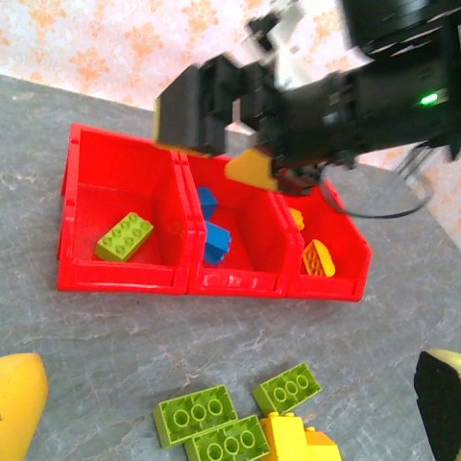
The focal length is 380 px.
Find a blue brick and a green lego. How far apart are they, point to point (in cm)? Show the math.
Blue brick: pixel (209, 204), depth ≈ 48.1 cm
Green lego: pixel (124, 239), depth ≈ 40.0 cm
Difference across the image ≈ 9.8 cm
Depth difference = 48.1 − 40.0 = 8.1 cm
Straight-line distance = √(difference across the image² + depth difference²) = √(9.8² + 8.1²) = 12.7 cm
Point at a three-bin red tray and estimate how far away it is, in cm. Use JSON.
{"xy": [117, 175], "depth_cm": 45.9}
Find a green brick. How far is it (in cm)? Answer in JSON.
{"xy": [288, 389], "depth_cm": 36.9}
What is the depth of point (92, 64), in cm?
58.8
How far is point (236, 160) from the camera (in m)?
0.372
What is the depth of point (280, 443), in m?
0.311
